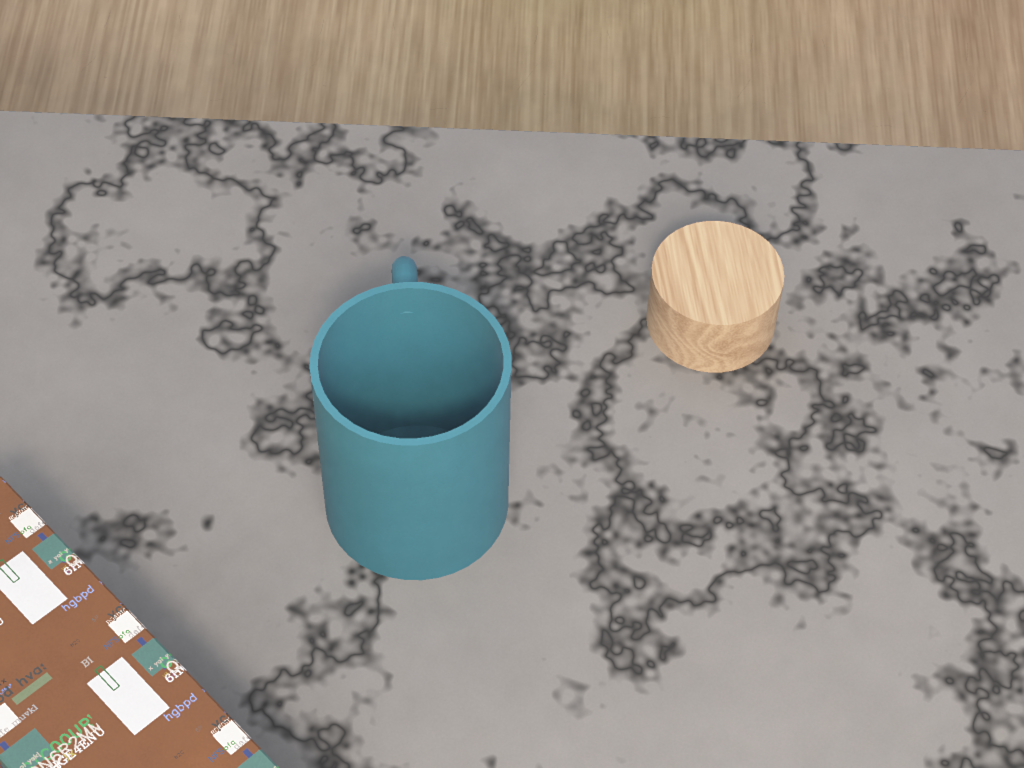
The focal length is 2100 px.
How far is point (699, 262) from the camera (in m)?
0.882
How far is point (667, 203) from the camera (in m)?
0.945
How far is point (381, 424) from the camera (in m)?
0.862
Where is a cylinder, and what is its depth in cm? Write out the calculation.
Location: (714, 296)
Opposite edges: (703, 371), (725, 222)
Size in pixels = sqrt((725 - 703)^2 + (371 - 222)^2) = 151 px
Actual size ≈ 6.5 cm
Depth = focal length * actual size / size in pixels = 2100 * 6.5 / 151 = 90.4 cm
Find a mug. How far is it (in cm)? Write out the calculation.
Location: (413, 389)
Opposite edges: (411, 258), (411, 579)
Size in pixels = 579 - 258 = 321 px
Actual size ≈ 12.6 cm
Depth = focal length * actual size / size in pixels = 2100 * 12.6 / 321 = 82.4 cm
